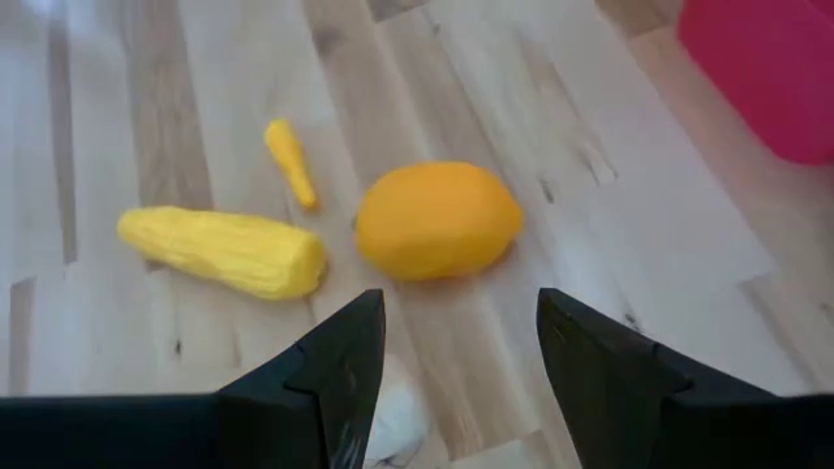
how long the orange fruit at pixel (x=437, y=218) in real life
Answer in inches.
3.0in

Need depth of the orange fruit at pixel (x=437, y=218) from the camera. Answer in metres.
0.176m

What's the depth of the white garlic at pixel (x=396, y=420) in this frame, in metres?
0.165m

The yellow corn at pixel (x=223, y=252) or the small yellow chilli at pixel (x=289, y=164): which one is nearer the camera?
The yellow corn

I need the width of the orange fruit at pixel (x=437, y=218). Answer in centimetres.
5.1cm

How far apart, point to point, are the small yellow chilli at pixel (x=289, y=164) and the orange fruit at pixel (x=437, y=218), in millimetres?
108mm

